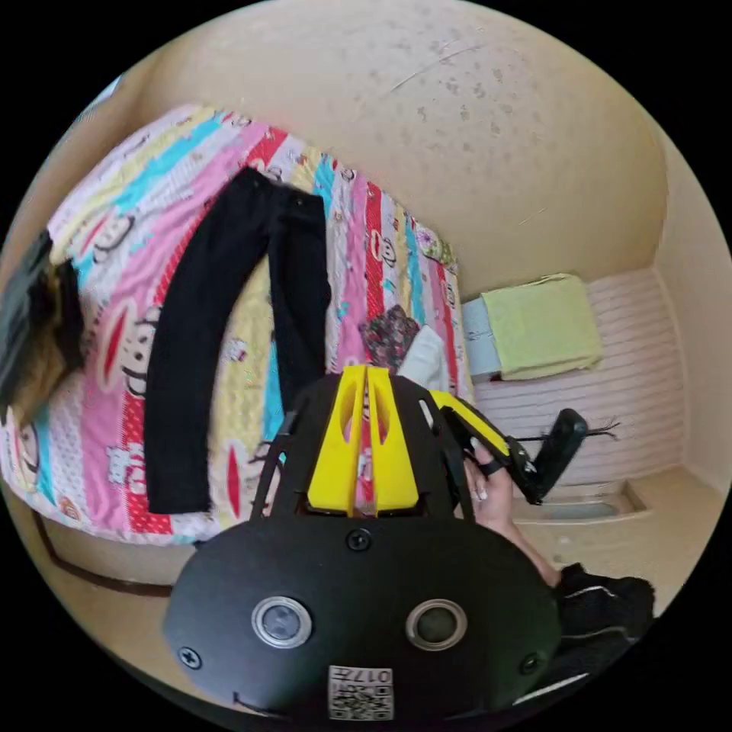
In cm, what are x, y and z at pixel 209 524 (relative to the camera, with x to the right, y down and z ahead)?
(-45.4, 42.7, 41.1)

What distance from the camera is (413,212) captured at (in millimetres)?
1667

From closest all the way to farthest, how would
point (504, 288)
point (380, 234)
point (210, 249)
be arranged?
1. point (210, 249)
2. point (380, 234)
3. point (504, 288)

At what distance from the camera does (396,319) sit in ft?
3.378

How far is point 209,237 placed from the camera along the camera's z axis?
21.20 inches

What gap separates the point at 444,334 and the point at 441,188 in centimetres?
131.4

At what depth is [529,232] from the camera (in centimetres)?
169.2

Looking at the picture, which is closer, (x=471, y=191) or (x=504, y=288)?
(x=471, y=191)

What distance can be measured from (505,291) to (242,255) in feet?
10.996

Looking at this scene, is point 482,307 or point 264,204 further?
point 482,307

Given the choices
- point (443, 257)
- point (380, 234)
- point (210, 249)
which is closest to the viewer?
point (210, 249)

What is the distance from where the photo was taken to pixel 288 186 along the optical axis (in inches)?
32.41

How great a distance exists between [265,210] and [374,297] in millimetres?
702

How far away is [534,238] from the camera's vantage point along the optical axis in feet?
5.705

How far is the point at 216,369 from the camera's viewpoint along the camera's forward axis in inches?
21.66

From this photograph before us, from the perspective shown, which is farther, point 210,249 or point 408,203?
point 408,203

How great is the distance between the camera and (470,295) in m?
3.025

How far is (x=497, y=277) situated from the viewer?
2526mm

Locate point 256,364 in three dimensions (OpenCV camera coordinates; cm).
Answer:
(-37.1, -2.9, 64.7)

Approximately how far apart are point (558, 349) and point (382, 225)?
2.681 meters

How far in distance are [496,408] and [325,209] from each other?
3.667m

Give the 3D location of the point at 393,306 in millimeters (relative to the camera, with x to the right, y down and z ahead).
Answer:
(138, -394, 1224)

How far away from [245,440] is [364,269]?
3.402 ft
